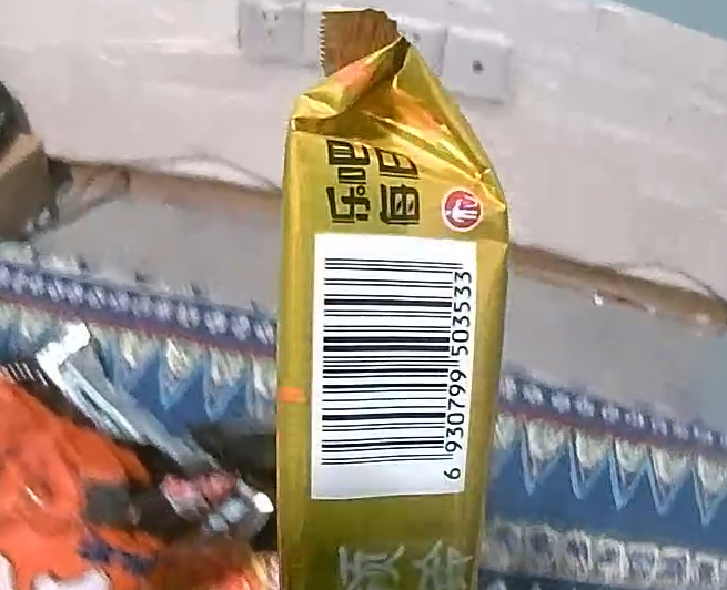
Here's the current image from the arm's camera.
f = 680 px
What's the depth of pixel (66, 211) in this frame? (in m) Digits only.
1.009
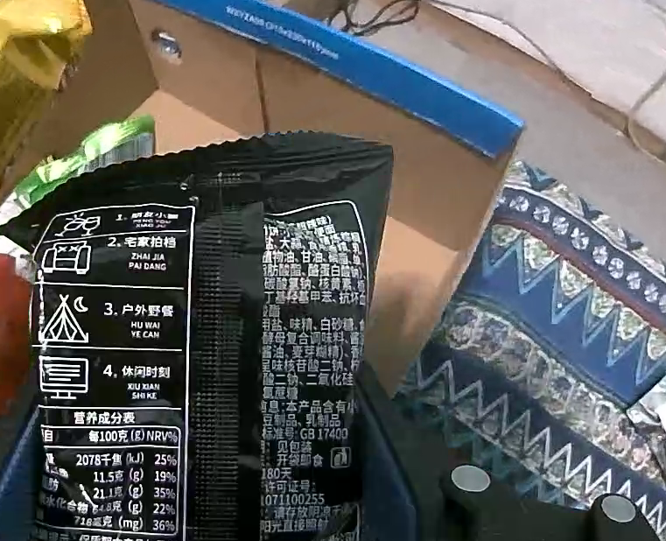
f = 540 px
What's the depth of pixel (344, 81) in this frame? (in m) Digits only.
0.222
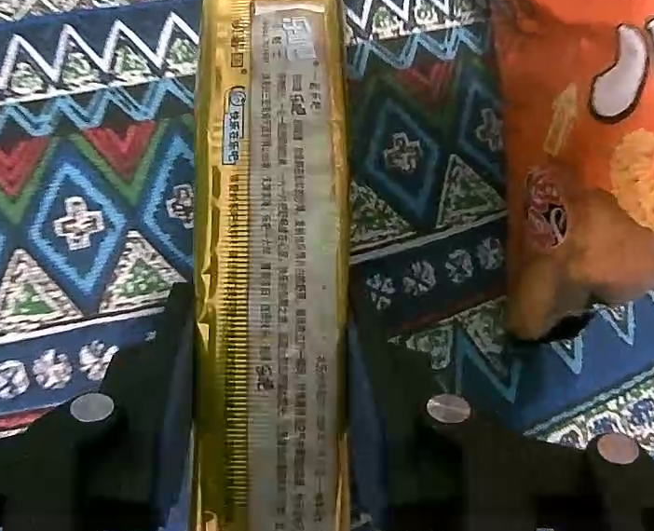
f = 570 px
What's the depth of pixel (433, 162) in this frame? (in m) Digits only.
0.189
